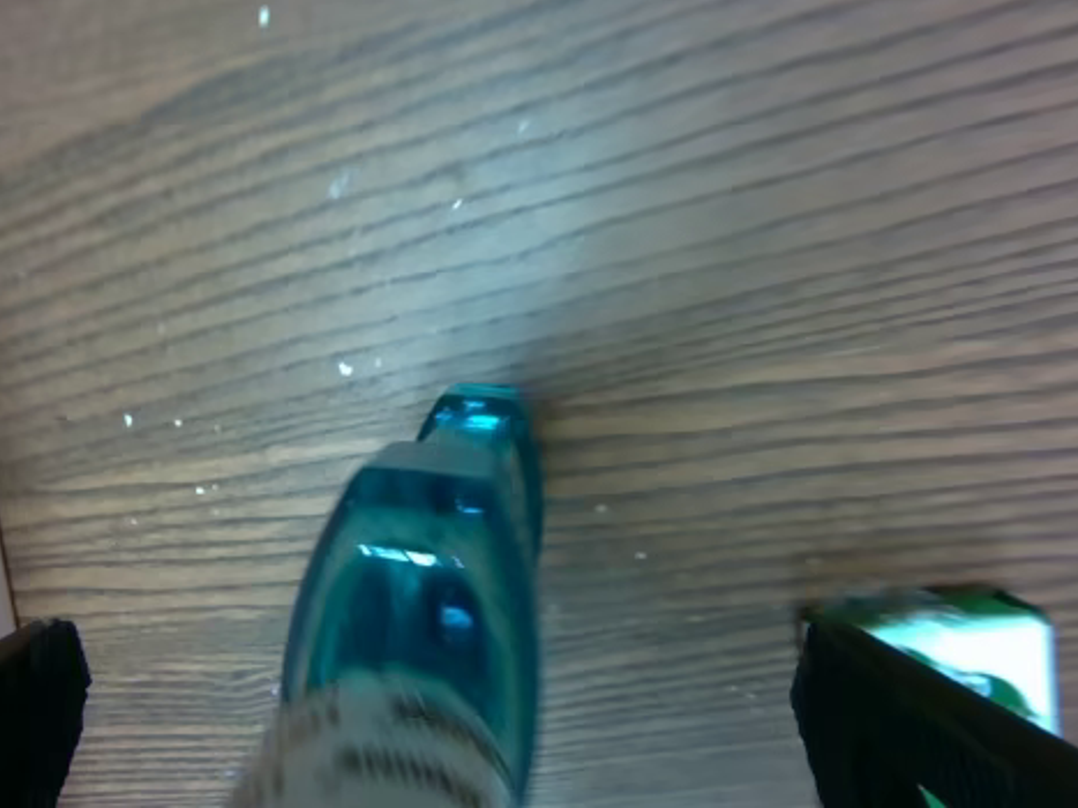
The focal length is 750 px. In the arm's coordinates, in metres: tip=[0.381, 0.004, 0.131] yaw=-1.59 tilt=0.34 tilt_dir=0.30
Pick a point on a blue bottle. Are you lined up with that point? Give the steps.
Blue bottle: pixel (414, 612)
Going straight down, the gripper lands at: (438, 626)
Offset right in the image ≈ -0.004 m
Offset up in the image ≈ 0.002 m
Image right, in the arm's axes = (cos(yaw), sin(yaw)) = (cos(-1.59), sin(-1.59)) = (-0.019, -1.000)
Image up, in the arm's axes = (-sin(yaw), cos(yaw)) = (1.000, -0.019)
Move = offset right × image right + offset up × image up = -0.004 × (-0.019, -1.000) + 0.002 × (1.000, -0.019) = (0.002, 0.004) m
Target = tip + move = (0.381, 0.004) + (0.002, 0.004) = (0.383, 0.008) m
Length of the move = √(0.002² + 0.004²) = 0.004 m
Lined up (within 0.02 m)? 0.004 < 0.02, so yes
